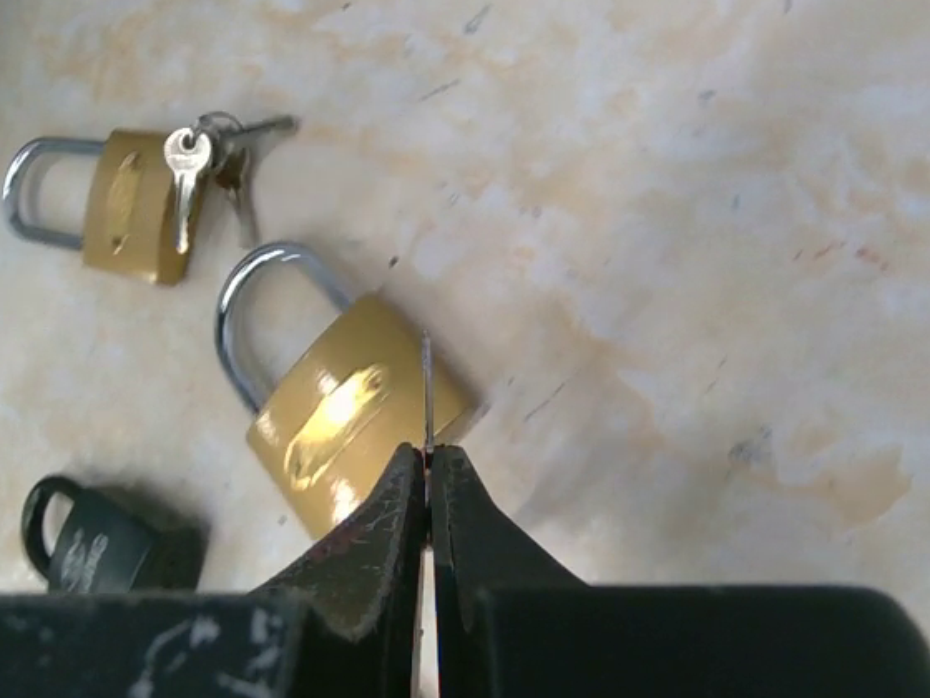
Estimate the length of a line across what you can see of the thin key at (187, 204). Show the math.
Real size: about 4.4 cm
Endpoints: (187, 128), (187, 251)
Size in the image = 251 - 128 = 123 px
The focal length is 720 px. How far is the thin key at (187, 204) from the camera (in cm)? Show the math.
Distance = focal length * real size / size in the image = 720 * 4.4 / 123 = 25.8 cm
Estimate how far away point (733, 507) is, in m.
0.182
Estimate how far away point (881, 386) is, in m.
0.169
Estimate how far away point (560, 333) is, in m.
0.206
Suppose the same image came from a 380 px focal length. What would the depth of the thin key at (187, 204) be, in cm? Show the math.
Distance = focal length * real size / size in the image = 380 * 4.4 / 123 = 13.6 cm
